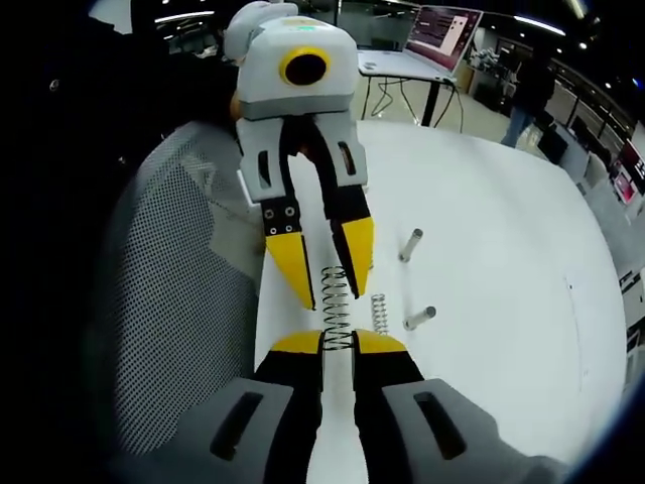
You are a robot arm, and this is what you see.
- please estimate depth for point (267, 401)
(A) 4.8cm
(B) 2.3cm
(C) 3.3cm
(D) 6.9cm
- (A) 4.8cm
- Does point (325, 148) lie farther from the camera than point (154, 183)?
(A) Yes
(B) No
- (B) No
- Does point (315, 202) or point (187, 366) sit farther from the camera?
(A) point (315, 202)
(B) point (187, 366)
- (A) point (315, 202)
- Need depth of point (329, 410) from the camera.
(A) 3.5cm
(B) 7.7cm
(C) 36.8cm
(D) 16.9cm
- (D) 16.9cm
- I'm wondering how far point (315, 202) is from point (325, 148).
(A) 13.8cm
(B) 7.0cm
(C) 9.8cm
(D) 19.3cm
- (D) 19.3cm
